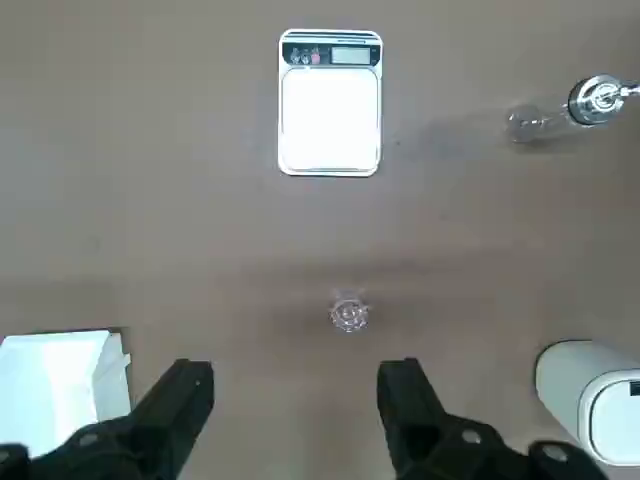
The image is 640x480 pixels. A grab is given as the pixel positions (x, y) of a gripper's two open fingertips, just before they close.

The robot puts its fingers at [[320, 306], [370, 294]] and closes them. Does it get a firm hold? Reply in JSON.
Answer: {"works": false, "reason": "slips"}

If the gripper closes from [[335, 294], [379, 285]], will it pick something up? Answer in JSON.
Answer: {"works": false, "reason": "misses"}

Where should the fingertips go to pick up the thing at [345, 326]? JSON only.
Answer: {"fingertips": [[328, 318], [371, 309]]}

